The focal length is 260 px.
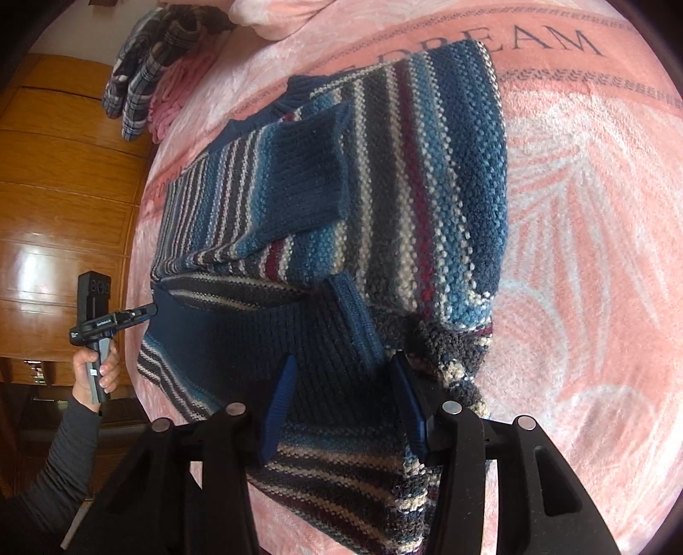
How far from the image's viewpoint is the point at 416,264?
10.9 cm

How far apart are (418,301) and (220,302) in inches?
8.27

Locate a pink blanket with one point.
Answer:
[576,256]

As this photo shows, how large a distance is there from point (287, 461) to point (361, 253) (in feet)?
0.486

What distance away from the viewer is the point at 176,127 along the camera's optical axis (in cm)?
55.4

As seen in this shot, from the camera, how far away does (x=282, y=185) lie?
0.578ft

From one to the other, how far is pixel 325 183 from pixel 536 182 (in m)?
0.124

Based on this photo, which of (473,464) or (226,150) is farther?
(226,150)

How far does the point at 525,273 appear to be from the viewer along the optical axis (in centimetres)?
10.3

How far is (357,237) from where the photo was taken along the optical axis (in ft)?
0.446

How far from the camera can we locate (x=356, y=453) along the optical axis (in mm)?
117

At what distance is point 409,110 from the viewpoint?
0.117 m

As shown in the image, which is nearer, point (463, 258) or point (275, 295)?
point (463, 258)

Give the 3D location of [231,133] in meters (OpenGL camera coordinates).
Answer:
(-0.142, 0.202, -0.271)

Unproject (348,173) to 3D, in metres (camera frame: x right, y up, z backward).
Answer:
(0.004, 0.070, -0.146)

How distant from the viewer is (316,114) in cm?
16.7

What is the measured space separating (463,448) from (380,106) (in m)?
0.178

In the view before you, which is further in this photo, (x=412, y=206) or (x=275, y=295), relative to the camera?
(x=275, y=295)
